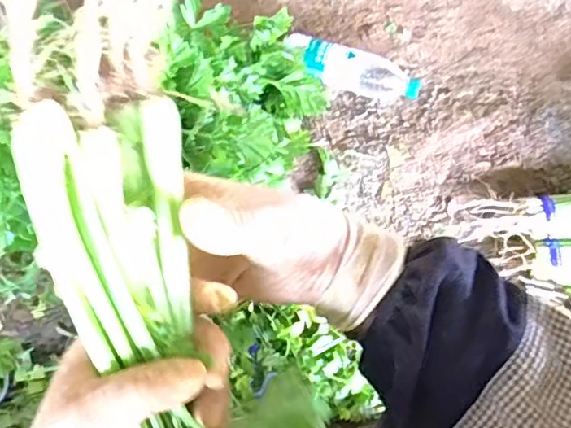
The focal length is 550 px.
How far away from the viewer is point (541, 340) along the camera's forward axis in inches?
11.46

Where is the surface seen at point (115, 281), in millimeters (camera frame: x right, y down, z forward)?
(-76, 30, 246)

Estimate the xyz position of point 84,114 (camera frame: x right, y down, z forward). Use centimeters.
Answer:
(-8.2, -4.0, 22.9)

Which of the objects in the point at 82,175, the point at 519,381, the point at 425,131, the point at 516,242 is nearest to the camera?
the point at 82,175

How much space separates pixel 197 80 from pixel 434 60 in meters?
0.51

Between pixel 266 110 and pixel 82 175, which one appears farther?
pixel 266 110

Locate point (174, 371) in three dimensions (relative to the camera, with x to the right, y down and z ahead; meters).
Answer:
(-0.051, 0.073, 0.254)

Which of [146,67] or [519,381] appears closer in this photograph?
[146,67]

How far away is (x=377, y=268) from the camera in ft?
1.01

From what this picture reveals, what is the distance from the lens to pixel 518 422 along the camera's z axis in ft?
0.90

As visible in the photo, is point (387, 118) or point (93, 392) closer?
point (93, 392)

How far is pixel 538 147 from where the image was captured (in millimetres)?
884

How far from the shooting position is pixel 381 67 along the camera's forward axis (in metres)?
0.91

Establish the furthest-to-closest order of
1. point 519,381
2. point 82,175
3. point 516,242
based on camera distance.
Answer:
point 516,242
point 519,381
point 82,175

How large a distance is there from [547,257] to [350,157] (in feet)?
1.06

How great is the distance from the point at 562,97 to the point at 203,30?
612mm

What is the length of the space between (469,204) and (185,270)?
653 millimetres

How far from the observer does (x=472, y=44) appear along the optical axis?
1.02 metres

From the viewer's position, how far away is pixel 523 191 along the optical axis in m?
0.87

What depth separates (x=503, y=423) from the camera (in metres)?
0.28

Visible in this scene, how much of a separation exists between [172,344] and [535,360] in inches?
7.31

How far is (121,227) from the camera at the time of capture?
24.5 centimetres

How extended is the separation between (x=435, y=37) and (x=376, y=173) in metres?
0.34
